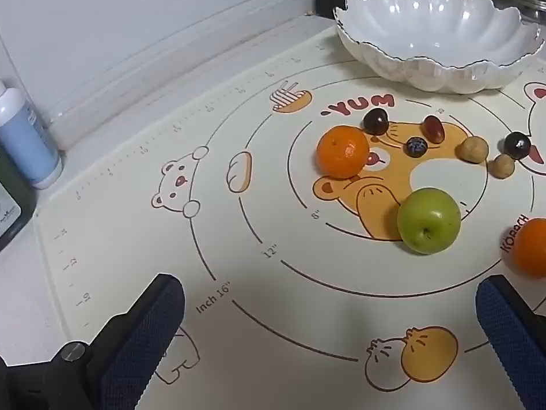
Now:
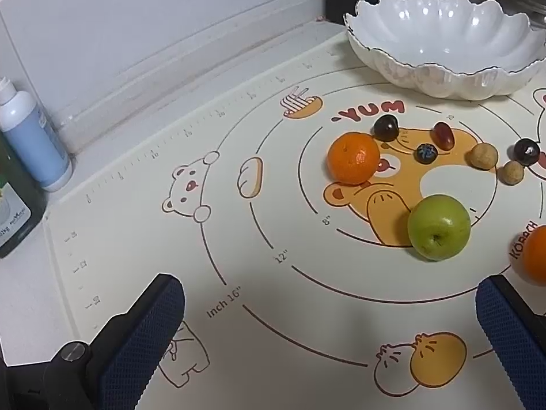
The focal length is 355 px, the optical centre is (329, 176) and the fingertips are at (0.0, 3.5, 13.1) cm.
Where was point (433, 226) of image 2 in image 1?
[423, 220]
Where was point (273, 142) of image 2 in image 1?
[262, 137]
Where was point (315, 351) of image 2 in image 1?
[305, 346]
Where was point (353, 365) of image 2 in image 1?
[344, 360]
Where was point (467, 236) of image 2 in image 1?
[458, 230]
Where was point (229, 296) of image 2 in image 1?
[218, 292]
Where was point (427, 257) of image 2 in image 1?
[416, 251]
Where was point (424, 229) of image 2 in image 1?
[413, 223]
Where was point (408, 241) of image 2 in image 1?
[398, 235]
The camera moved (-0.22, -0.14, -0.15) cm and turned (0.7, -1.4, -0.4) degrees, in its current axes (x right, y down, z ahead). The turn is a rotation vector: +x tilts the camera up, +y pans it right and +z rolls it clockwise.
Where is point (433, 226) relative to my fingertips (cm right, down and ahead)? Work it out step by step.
Same point in image 1: (423, 220)
Lens distortion: small
Corrected for the turn = (423, 220) rotated by (-0.7, 1.4, 0.4) degrees = (432, 225)
Parallax in x = 432 - 433 = -1 px, too small to triangulate
Depth by eye ≈ 24.4 cm
Right of the camera ≈ 7.4 cm
Down from the camera ≈ 3.6 cm
From the fingertips = (right, down, depth) - fingertips = (7.4, 3.6, 24.4) - (0.0, 3.5, 13.1) = (7.4, 0.1, 11.3) cm
Between the fingers? no
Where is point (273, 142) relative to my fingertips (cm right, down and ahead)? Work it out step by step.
Same point in image 1: (262, 137)
Lens distortion: small
Corrected for the turn = (262, 137) rotated by (-0.7, 1.4, 0.4) degrees = (271, 141)
Parallax in x = 271 - 273 = -2 px, too small to triangulate
Depth by eye ≈ 38.3 cm
Right of the camera ≈ -6.2 cm
Down from the camera ≈ -3.7 cm
From the fingertips = (right, down, depth) - fingertips = (-6.2, -3.7, 38.3) - (0.0, 3.5, 13.1) = (-6.2, -7.2, 25.2) cm
Between the fingers? no
